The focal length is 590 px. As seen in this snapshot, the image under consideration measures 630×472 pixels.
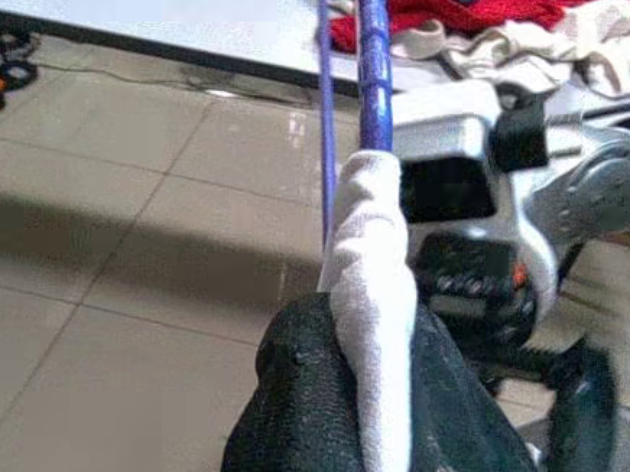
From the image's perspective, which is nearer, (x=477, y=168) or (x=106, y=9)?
(x=477, y=168)

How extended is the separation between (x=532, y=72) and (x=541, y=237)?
47.1 centimetres

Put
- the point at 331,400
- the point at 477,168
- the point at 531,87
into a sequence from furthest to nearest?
the point at 531,87 > the point at 477,168 > the point at 331,400

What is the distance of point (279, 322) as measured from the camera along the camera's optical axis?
76mm

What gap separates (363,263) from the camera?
0.078 meters

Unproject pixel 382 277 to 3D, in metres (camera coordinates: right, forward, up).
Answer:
(0.008, 0.074, -0.005)

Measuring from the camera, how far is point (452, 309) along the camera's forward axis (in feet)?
0.668

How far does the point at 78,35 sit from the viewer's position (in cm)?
66.4

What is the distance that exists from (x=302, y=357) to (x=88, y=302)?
1.239 m

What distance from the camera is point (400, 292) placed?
7.3 centimetres

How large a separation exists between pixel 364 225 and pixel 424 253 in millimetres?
130

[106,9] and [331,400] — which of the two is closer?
[331,400]

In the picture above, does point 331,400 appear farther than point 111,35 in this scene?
No

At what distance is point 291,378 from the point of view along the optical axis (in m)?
0.066

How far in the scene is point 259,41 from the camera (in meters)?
0.678

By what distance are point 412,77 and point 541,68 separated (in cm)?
13.9

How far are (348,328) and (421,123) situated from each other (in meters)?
0.150

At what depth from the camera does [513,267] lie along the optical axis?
0.207m

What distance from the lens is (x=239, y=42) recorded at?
670mm

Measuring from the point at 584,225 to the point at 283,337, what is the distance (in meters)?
0.270

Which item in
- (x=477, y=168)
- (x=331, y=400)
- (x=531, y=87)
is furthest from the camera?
(x=531, y=87)

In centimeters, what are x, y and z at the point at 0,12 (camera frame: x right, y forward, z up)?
(-34.5, 65.2, 24.6)

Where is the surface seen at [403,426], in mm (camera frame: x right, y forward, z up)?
(9, 61, -20)
